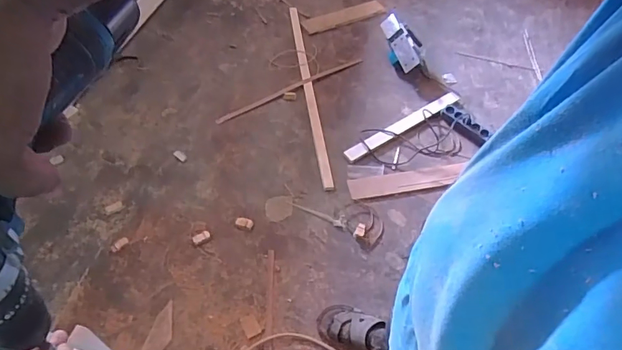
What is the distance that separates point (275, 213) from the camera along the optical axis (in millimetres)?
1555

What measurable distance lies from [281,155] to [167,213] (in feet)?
1.509

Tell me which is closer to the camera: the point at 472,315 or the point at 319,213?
the point at 472,315

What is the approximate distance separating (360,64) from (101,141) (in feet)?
3.765

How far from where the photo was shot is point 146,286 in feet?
4.566

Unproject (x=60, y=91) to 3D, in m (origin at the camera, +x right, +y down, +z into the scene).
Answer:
(-0.138, -0.046, 0.254)

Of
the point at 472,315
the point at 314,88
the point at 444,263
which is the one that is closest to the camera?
the point at 472,315

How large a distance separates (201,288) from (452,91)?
1.338 metres

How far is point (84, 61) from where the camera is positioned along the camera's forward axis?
264mm

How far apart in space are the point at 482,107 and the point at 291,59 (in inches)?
34.16

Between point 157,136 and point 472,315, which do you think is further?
point 157,136

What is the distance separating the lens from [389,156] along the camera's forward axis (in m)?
1.743

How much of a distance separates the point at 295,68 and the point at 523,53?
3.844 feet

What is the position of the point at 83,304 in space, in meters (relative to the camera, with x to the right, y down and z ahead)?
(-0.670, 0.382, 1.362)

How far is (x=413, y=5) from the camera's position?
231.8 cm

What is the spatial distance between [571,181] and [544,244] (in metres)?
0.040

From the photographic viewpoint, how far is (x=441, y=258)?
0.341 meters

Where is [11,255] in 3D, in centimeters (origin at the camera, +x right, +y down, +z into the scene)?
(-15.8, 4.2, 24.4)

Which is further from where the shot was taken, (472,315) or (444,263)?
(444,263)

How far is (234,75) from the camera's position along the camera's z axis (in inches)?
78.14

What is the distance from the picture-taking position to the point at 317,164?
168.4 centimetres

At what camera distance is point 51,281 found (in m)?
1.407

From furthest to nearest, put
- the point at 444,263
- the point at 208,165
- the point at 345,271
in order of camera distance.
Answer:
the point at 208,165 > the point at 345,271 > the point at 444,263
